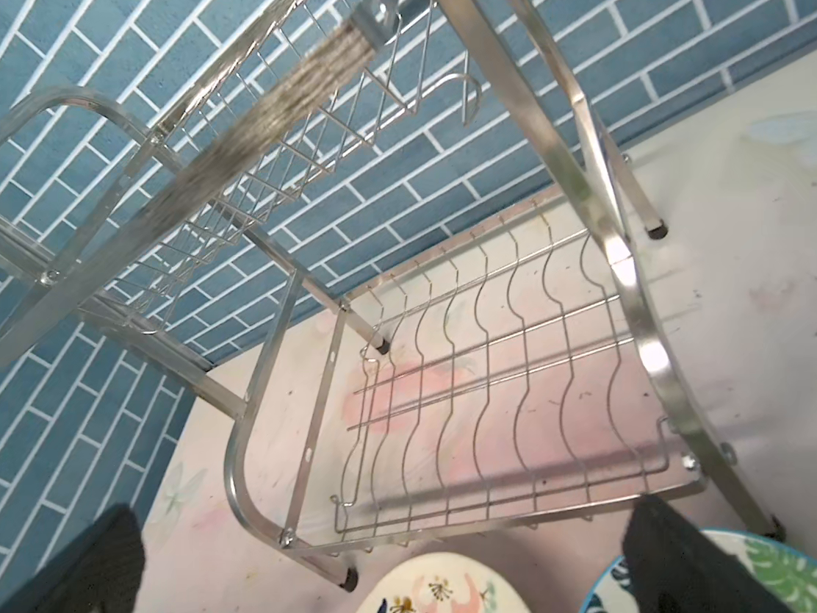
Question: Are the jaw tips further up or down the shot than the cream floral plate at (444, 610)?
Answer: Up

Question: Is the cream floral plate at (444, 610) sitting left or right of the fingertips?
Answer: Right

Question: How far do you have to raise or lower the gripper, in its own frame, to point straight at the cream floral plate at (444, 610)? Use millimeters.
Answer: 265 mm down

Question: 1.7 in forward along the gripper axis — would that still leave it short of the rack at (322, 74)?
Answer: Yes

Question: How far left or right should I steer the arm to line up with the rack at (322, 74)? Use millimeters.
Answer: 12 mm to the left

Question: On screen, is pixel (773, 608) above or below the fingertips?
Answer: Below

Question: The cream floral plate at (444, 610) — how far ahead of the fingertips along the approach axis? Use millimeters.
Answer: About 129 mm

